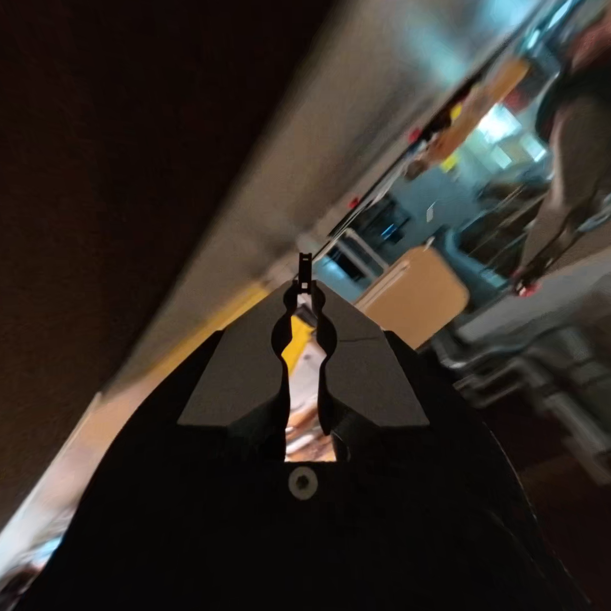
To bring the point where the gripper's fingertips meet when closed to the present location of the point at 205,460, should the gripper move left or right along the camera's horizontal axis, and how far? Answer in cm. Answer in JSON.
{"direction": "left", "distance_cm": 2.2}

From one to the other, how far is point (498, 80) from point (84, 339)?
648 millimetres

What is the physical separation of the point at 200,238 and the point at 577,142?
0.606ft

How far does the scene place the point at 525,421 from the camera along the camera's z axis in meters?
2.381

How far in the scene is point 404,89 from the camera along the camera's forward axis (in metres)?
0.093

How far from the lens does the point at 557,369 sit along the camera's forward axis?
2.255 m

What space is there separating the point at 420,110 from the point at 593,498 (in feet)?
9.571

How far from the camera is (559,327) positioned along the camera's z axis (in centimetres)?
241.0

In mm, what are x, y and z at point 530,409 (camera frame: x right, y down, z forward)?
(2118, 980, 2412)

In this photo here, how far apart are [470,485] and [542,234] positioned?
15.7 centimetres

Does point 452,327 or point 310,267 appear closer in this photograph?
point 310,267

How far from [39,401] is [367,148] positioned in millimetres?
136

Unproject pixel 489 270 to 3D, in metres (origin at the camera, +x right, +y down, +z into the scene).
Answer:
(2.983, -0.576, 4.161)

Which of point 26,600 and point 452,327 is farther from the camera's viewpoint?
point 452,327

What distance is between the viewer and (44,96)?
2.6 cm

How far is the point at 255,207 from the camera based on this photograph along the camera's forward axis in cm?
6.0

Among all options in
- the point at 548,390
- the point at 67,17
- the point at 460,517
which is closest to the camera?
the point at 67,17

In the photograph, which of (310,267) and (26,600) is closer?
(26,600)

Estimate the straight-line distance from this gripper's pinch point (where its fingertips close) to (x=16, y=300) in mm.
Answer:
124

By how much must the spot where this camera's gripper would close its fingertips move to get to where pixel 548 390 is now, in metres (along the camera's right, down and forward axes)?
(1.992, 0.714, 1.948)

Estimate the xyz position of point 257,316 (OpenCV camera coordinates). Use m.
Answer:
(-0.019, 0.004, 0.103)

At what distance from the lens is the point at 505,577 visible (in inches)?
1.54

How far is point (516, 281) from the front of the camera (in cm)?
13.9

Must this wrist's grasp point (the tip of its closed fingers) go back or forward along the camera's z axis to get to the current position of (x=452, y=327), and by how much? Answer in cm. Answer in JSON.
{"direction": "forward", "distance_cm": 298.0}

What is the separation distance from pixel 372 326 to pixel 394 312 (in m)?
0.585

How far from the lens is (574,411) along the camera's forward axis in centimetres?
184.4

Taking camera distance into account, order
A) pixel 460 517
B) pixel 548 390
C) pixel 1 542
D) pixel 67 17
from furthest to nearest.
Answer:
pixel 548 390 → pixel 1 542 → pixel 460 517 → pixel 67 17
